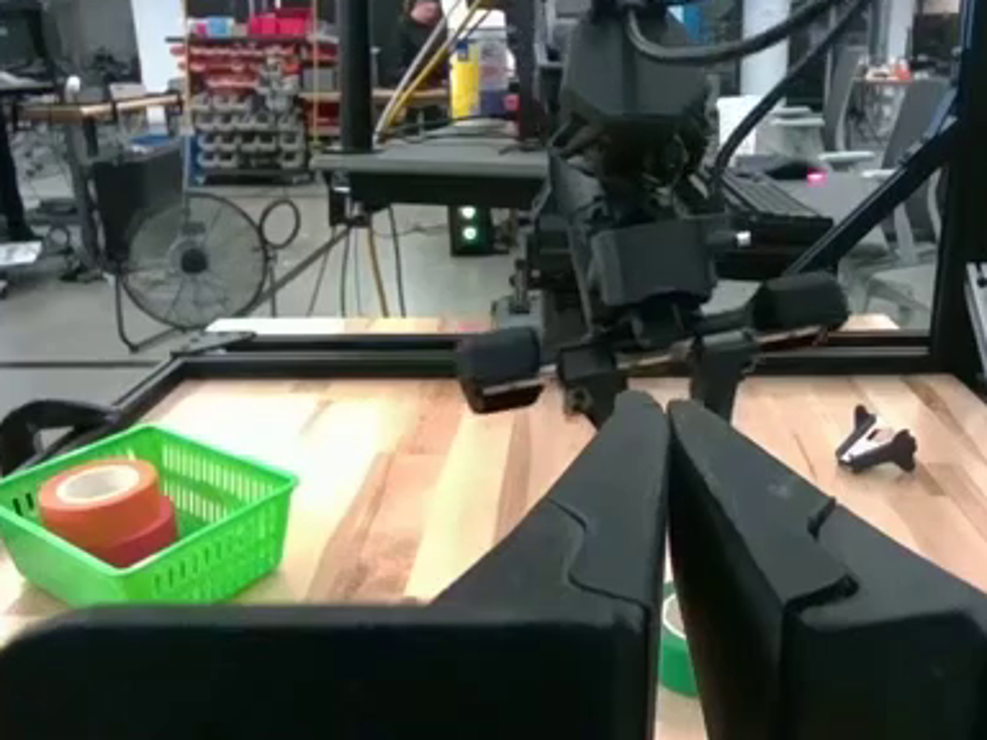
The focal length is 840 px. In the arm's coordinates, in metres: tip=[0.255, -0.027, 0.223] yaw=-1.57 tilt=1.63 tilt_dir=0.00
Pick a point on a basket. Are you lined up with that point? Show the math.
Basket: pixel (178, 571)
Spot straight below the gripper: below the image
Offset right in the image ~ -0.225 m
Offset up in the image ~ 0.267 m
Image right, in the arm's axes = (cos(yaw), sin(yaw)) = (cos(-1.57), sin(-1.57)) = (0.001, -1.000)
Image up, in the arm's axes = (-sin(yaw), cos(yaw)) = (1.000, 0.001)
Move = offset right * image right + offset up * image up = -0.225 * (0.001, -1.000) + 0.267 * (1.000, 0.001) = (0.267, 0.225) m
New position = tip + move = (0.255, -0.027) + (0.267, 0.225) = (0.522, 0.198) m
Distance to move = sqrt(0.267**2 + 0.225**2) = 0.349 m
Lined up (within 0.02 m)? 0.349 >= 0.02, so no
